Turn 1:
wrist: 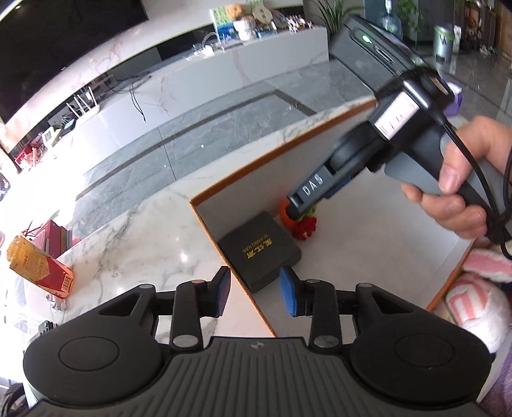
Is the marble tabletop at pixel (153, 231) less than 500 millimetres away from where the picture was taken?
Yes.
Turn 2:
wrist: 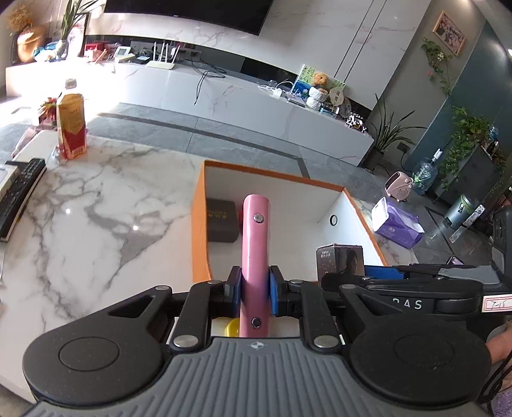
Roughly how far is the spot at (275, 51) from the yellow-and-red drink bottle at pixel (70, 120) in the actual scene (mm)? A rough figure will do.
1470
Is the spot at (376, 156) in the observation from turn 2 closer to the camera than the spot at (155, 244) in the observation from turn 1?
No.
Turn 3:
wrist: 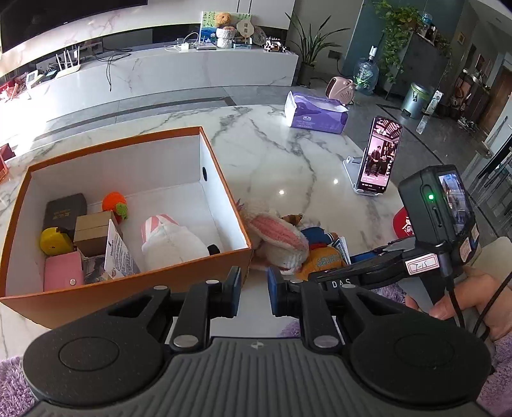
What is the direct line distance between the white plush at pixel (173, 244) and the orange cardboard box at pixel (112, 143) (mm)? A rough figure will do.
168
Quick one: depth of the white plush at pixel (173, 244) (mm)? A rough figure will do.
247
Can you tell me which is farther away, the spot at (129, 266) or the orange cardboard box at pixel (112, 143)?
orange cardboard box at pixel (112, 143)
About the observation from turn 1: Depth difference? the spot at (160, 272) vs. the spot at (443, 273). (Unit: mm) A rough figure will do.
77
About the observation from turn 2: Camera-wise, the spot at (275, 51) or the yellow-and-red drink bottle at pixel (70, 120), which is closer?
yellow-and-red drink bottle at pixel (70, 120)
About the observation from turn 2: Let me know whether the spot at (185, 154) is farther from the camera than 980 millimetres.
No.
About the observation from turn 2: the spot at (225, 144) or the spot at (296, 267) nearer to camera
spot at (296, 267)
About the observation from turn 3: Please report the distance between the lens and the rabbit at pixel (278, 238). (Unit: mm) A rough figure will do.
254
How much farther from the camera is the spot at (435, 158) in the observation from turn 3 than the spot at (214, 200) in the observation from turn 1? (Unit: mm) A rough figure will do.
1352
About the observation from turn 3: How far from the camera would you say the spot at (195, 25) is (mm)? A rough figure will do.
1252
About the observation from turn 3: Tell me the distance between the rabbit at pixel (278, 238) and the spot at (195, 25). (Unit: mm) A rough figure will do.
1750
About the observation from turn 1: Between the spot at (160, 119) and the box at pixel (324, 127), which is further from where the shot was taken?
spot at (160, 119)
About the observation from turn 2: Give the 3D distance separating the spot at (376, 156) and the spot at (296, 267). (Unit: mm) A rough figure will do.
1759
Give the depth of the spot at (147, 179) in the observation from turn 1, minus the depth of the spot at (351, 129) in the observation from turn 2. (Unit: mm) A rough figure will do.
-552
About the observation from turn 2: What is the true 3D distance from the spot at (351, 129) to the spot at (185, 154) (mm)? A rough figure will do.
1453
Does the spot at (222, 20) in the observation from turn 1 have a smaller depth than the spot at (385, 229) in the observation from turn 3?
No.
